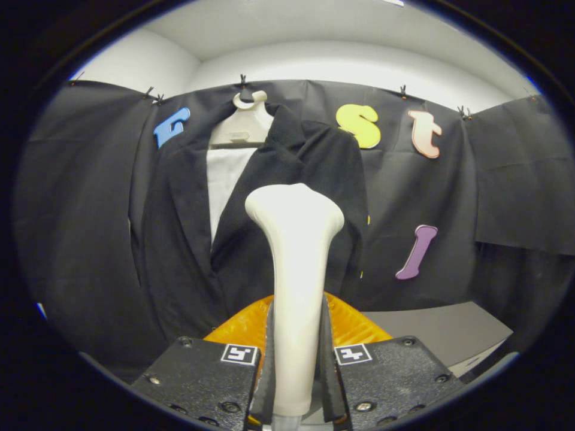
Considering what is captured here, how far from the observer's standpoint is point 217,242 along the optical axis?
261 mm

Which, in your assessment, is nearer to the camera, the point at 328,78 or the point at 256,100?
the point at 256,100

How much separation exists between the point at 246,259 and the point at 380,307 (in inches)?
32.31

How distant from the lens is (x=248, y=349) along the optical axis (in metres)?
0.060

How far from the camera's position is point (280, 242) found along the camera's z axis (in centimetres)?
13.2

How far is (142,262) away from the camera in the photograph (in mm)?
282

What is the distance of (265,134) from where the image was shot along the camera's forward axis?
0.293 meters

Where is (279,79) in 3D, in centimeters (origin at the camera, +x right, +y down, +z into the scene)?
(-5.9, -79.8, 74.0)

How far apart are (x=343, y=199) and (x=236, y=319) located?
8.74 inches

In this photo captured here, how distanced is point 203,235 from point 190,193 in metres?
0.080

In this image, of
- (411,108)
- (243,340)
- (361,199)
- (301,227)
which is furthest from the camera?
(411,108)

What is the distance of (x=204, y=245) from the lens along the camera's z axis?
266 mm

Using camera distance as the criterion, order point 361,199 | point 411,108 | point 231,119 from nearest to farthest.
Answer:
point 361,199, point 231,119, point 411,108

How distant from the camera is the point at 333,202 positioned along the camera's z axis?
261 mm

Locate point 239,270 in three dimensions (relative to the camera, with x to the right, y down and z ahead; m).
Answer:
(-0.070, 0.091, 0.263)

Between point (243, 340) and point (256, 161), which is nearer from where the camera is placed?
point (243, 340)

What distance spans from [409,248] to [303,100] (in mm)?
884

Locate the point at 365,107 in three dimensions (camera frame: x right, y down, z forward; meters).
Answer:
(0.331, -0.553, 0.671)

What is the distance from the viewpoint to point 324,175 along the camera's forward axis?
266 mm

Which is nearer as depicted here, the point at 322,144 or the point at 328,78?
the point at 322,144

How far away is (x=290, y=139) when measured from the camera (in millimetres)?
274

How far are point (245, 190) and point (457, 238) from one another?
92.3cm
